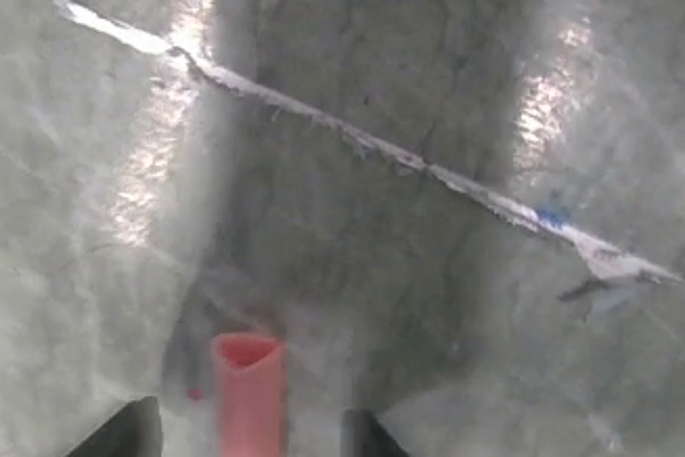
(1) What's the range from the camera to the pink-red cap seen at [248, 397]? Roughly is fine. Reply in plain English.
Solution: The pink-red cap seen at [248, 397] sits about 15 centimeters away.
